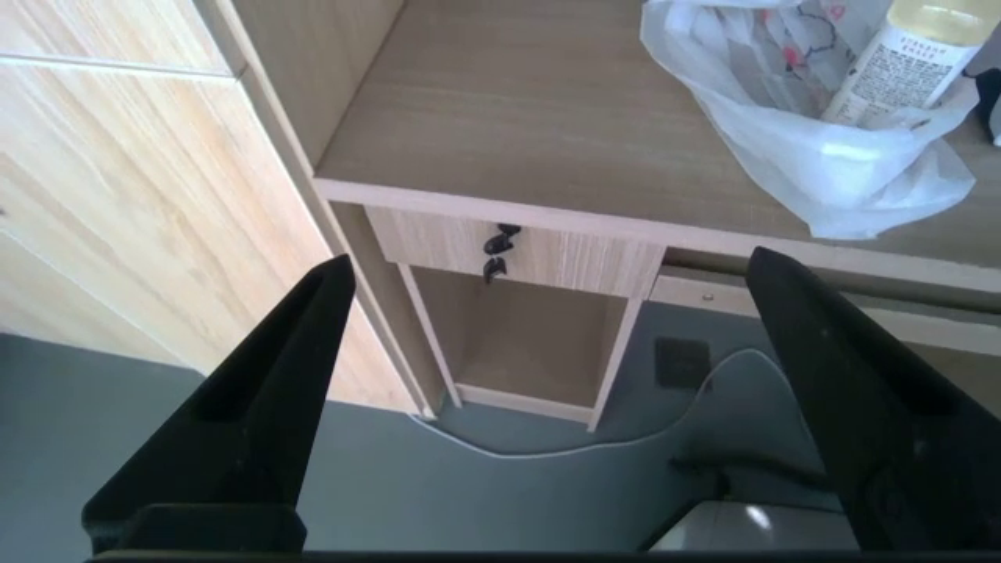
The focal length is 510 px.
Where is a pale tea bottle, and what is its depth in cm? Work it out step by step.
Pixel: (926, 57)
Edges: (876, 34), (950, 84)
Apparent span = sqrt((950 - 876)^2 + (84 - 34)^2) = 89 px
Actual span: about 5.8 cm
Depth = focal length * actual span / apparent span = 510 * 5.8 / 89 = 33.2 cm
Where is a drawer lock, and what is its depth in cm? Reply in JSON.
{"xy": [501, 249], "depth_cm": 45.3}
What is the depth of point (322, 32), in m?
0.415
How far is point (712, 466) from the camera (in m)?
0.949
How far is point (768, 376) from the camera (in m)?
1.034
